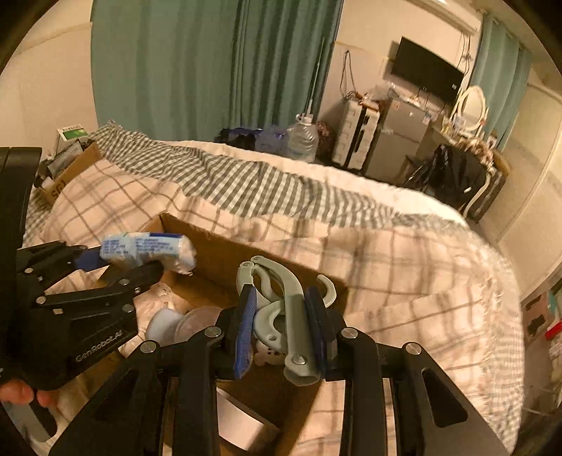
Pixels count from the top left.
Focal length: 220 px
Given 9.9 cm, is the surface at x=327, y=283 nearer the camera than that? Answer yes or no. No.
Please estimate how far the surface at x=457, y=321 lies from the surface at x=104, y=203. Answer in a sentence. The surface at x=457, y=321 and the surface at x=104, y=203 sit about 54.7 cm from each other.
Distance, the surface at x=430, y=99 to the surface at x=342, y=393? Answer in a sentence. The estimated distance from the surface at x=342, y=393 to the surface at x=430, y=99 is 239.3 cm.
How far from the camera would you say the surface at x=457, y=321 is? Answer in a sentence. The photo places the surface at x=457, y=321 at a depth of 19.1 cm.
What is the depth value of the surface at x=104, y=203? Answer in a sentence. From where the picture was taken, the surface at x=104, y=203 is about 26.5 cm away.
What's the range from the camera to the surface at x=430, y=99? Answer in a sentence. The surface at x=430, y=99 is at a depth of 142.0 cm.
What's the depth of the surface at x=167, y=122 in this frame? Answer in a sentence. The z-distance from the camera to the surface at x=167, y=122 is 110.5 cm.
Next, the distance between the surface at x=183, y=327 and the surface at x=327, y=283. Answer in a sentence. The 3D distance between the surface at x=183, y=327 and the surface at x=327, y=283 comes to 12.6 cm.
